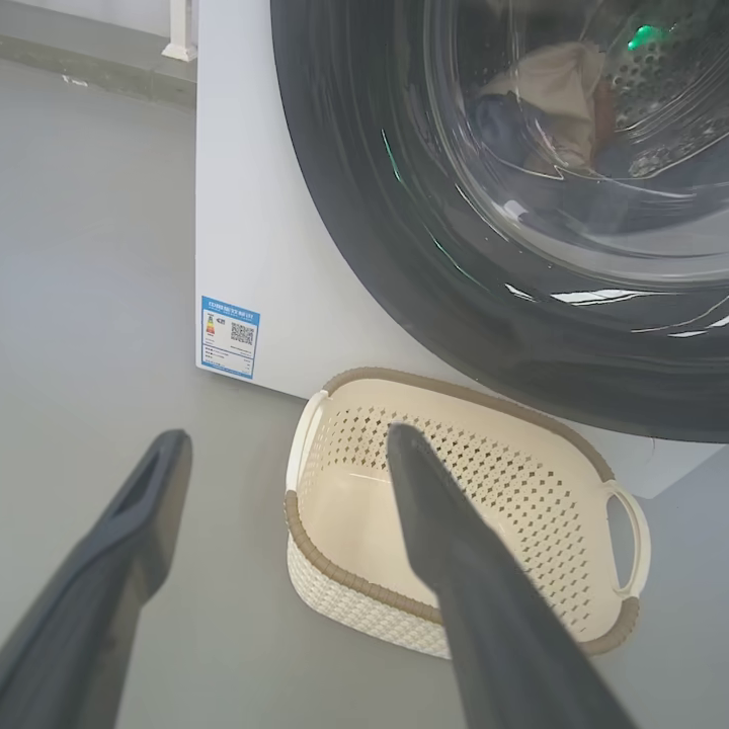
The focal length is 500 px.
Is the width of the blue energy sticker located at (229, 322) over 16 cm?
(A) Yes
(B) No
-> B
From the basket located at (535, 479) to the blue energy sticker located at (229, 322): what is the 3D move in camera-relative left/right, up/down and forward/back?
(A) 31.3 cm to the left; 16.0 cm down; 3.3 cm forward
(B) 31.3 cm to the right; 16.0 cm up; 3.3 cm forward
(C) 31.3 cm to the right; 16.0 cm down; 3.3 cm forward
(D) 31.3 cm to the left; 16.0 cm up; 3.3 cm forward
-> D
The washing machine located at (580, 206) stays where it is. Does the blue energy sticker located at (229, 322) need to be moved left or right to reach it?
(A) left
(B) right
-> B
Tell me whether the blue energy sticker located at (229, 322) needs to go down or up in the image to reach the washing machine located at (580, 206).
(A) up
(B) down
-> A
